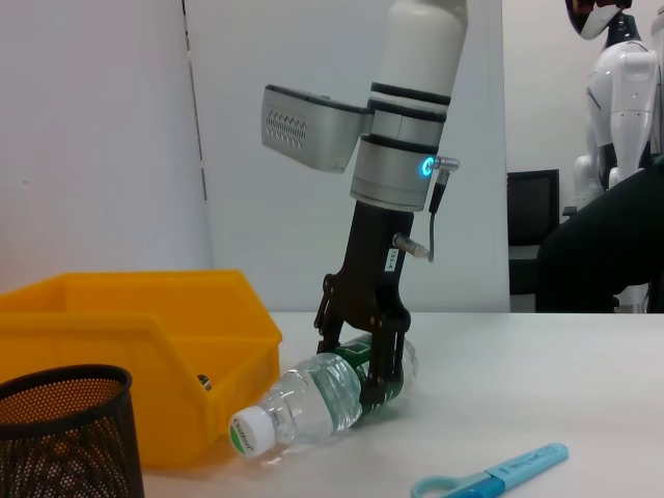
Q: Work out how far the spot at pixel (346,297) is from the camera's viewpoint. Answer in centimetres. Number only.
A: 47.5
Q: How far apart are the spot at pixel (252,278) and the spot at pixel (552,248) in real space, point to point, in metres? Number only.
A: 0.555
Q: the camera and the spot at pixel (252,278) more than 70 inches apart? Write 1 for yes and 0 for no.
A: 0
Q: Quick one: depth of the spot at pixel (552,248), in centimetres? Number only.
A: 110.9
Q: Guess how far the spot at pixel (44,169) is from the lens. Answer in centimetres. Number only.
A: 57.9
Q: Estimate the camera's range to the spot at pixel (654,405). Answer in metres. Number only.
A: 0.490
